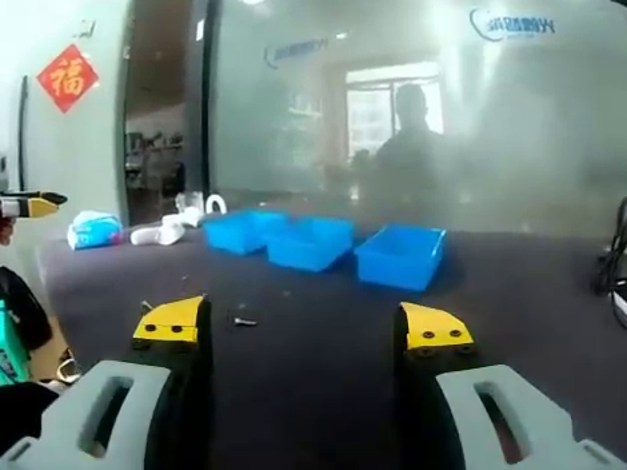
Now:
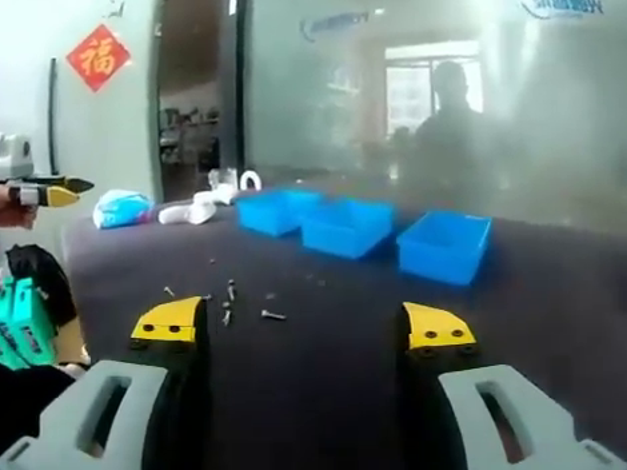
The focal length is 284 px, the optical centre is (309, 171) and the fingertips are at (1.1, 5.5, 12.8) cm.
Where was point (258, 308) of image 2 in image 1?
[232, 317]
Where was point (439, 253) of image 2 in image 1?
[395, 261]
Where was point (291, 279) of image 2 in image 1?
[260, 291]
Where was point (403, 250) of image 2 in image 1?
[361, 260]
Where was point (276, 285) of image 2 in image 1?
[247, 296]
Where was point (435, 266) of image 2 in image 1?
[392, 274]
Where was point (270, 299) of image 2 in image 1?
[242, 309]
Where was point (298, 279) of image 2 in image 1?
[266, 291]
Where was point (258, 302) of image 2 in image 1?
[231, 312]
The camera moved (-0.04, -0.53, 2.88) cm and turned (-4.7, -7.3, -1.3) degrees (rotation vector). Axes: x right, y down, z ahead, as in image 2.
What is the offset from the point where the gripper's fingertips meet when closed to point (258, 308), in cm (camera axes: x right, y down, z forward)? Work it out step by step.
In image 1: (232, 317)
Lens distortion: too large to triangulate
Estimated depth ~ 29.6 cm
Right of the camera ~ -5.8 cm
Down from the camera ~ 15.7 cm
Offset = (right, down, depth) - fingertips = (-5.8, 15.7, 29.6) - (1.1, 5.5, 12.8) = (-6.9, 10.2, 16.8) cm
Would the fingertips close on that exact spot? no
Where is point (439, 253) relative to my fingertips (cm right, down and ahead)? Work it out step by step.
In image 1: (395, 261)
Lens distortion: too large to triangulate
Estimated depth ~ 32.6 cm
Right of the camera ~ 16.7 cm
Down from the camera ~ 10.4 cm
Offset = (right, down, depth) - fingertips = (16.7, 10.4, 32.6) - (1.1, 5.5, 12.8) = (15.6, 4.9, 19.8) cm
Would the fingertips close on that exact spot? no
